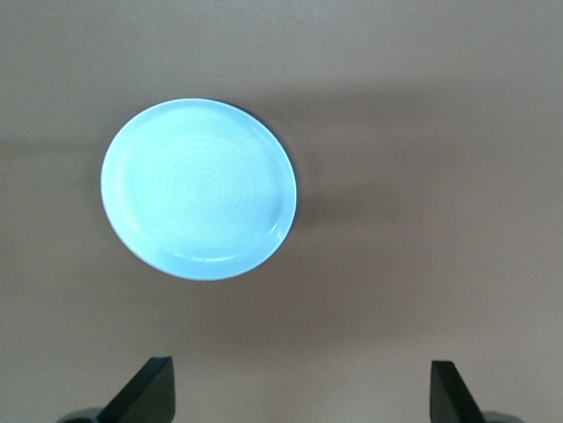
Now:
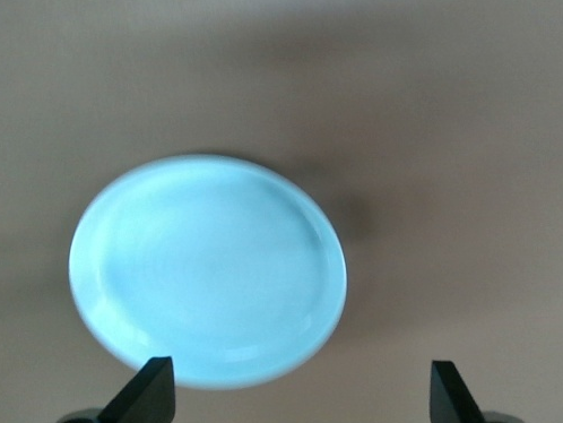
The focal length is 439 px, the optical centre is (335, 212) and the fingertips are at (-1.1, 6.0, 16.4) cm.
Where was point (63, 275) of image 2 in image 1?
[96, 175]
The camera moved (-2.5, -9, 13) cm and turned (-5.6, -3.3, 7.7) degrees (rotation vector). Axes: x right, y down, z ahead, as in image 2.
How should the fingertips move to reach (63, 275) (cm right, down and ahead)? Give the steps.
Same point in image 1: (96, 175)
Lens distortion: small
Without the rotation = (96, 175) rotated by (5.6, 3.3, -7.7) degrees = (120, 163)
Shift in y = 163 - 275 = -112 px
Pixels from centre = 163 - 212 = -49 px
Depth = (focal length * move down - pixels from centre * move ahead) / shift = (439 * (-9) - (-49) * 13) / (-112) = (-3951 - (-637)) / (-112) = -3314 / (-112) = 29.6 cm
Right of the camera: about -18.5 cm
Down from the camera: about 4.3 cm
From the fingertips = (right, down, depth) - fingertips = (-18.5, 4.3, 29.6) - (-1.1, 6.0, 16.4) = (-17.4, -1.7, 13.2) cm
Between the fingers? no
